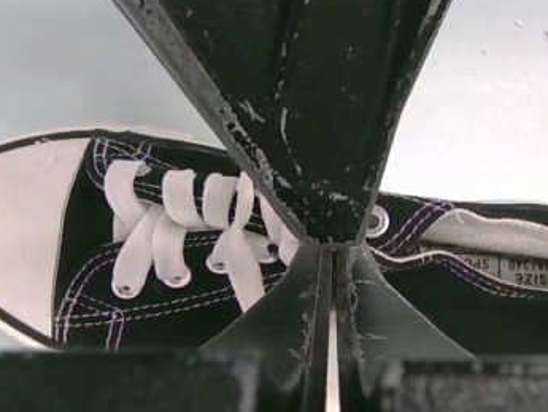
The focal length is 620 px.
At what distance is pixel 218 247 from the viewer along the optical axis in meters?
0.199

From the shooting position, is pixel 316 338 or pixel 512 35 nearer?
pixel 316 338

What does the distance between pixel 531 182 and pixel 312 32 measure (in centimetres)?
17.4

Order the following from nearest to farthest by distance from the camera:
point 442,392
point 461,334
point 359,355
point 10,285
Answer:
point 442,392, point 359,355, point 461,334, point 10,285

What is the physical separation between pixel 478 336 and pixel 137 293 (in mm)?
114

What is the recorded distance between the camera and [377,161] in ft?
0.370

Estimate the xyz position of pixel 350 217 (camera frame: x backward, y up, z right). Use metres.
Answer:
(-0.116, -0.002, 0.014)

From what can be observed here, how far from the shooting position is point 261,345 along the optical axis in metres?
0.084

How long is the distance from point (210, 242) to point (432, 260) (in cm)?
7.1

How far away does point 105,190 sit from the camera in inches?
8.09

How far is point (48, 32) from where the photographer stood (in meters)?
0.280

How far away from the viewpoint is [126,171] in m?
0.206

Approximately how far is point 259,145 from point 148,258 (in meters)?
0.112

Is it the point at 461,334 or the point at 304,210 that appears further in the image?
the point at 461,334

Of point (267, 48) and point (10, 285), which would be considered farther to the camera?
point (10, 285)

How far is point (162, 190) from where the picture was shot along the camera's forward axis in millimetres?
199

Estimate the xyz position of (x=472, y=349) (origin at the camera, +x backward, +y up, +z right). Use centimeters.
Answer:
(-20.2, -4.7, 6.6)

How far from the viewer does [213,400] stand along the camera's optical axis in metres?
0.034

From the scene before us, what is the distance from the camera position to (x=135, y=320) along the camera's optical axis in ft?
0.716

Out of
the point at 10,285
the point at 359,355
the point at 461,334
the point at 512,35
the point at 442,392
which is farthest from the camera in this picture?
the point at 512,35

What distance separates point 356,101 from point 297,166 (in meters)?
0.015

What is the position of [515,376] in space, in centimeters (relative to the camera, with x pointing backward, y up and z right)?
(-3.3, -0.9, 1.3)
